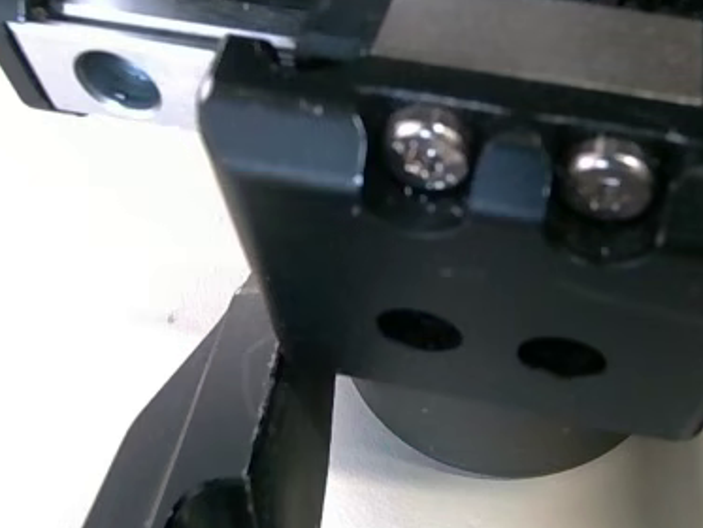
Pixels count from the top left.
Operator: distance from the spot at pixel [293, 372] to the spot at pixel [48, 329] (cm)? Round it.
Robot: 5 centimeters
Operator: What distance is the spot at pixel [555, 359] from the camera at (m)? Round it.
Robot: 0.05 meters
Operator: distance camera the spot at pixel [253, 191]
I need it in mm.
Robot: 48 millimeters
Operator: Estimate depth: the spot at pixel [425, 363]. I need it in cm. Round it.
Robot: 6 centimeters
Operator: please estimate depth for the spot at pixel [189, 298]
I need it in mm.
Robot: 105 millimeters
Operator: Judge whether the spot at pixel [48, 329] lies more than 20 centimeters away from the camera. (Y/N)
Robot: N
